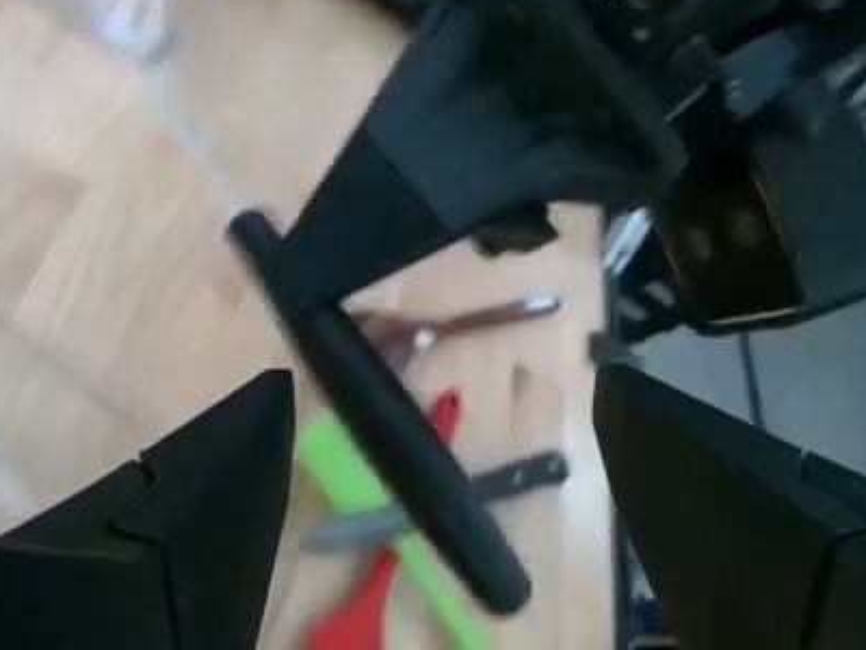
What is the separation between the fingertips and the handle seen at (414, 462)? 3.4 cm
In this wrist-cam shot, is the knife on the left or the right side of the fingers? left
If the hand keeps moving straight where it points, how far until the fingertips are level with the knife? 15.4 cm
To aim at the knife, must I shift up or down in what my camera sees? down
